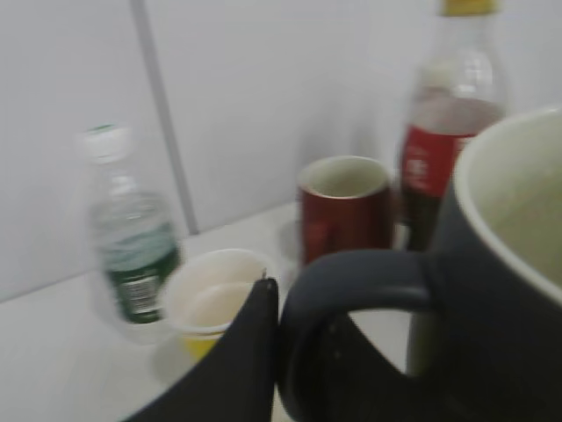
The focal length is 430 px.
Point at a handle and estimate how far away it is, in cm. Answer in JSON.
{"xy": [379, 283], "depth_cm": 9.1}
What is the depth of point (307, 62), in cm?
45.1
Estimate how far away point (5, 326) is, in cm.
38.5
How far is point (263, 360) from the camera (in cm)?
7.9
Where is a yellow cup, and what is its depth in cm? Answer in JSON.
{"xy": [204, 294], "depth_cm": 30.5}
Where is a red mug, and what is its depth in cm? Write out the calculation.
Position in the image: (336, 201)
Edge pixels: (301, 211), (391, 204)
Span in pixels = √((391 − 301)² + (211 − 204)²) = 90 px
Actual span ≈ 7.6 cm
Distance = focal length × actual span ÷ span in pixels = 430 × 7.6 ÷ 90 = 36.3 cm
